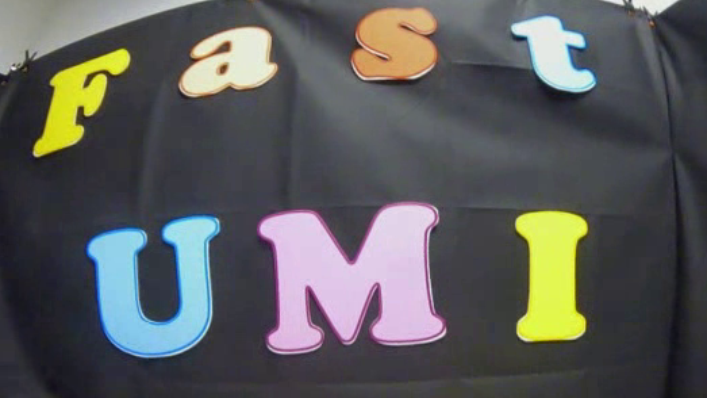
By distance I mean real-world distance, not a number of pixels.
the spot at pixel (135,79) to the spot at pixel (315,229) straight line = 0.687 metres
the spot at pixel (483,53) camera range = 0.979 metres
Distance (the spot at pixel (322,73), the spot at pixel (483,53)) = 0.366 metres
